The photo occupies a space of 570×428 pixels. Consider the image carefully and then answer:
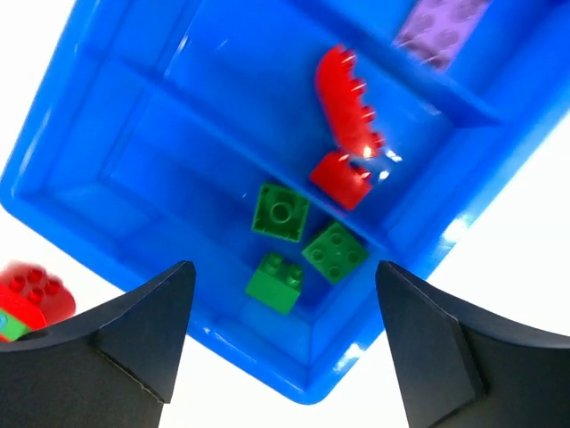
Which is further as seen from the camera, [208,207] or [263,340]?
[208,207]

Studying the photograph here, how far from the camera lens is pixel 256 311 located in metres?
0.217

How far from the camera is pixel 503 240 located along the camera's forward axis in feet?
0.775

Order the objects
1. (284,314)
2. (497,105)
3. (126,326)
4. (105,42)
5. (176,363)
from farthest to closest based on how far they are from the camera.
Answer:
1. (284,314)
2. (497,105)
3. (105,42)
4. (176,363)
5. (126,326)

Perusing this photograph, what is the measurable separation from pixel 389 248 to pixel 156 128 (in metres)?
0.171

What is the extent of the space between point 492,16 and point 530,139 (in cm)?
10.4

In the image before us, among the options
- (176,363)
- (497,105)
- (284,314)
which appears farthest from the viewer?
(284,314)

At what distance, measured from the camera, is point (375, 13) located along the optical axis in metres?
0.207

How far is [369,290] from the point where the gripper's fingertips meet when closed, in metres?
0.061

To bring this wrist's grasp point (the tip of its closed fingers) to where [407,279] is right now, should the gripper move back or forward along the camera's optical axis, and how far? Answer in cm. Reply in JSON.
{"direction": "back", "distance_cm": 3.0}

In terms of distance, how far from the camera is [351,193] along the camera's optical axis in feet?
0.664

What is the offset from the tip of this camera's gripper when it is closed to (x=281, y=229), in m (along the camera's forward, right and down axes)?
(0.075, -0.003, -0.014)

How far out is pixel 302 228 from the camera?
219 mm

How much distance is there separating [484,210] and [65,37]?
0.198 meters

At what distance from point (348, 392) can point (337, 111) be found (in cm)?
21.4

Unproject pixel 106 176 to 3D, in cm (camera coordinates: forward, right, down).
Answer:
(24.3, -12.9, -2.9)

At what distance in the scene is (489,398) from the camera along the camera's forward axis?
0.068m

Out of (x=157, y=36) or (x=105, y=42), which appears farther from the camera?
(x=157, y=36)

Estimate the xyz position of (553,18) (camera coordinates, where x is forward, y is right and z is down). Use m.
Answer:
(0.185, 0.140, -0.107)

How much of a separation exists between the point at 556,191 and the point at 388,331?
0.174 meters

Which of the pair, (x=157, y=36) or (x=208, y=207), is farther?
(x=208, y=207)

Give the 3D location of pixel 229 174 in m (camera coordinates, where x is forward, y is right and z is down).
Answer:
(0.240, -0.043, -0.030)

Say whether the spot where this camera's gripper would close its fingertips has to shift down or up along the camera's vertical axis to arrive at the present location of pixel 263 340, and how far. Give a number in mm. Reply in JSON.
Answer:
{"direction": "down", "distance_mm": 47}

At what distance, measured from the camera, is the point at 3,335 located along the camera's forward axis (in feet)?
0.846

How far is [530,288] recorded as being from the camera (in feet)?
0.794

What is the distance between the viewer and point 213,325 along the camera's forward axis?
0.183 m

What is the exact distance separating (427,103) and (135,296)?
0.193 metres
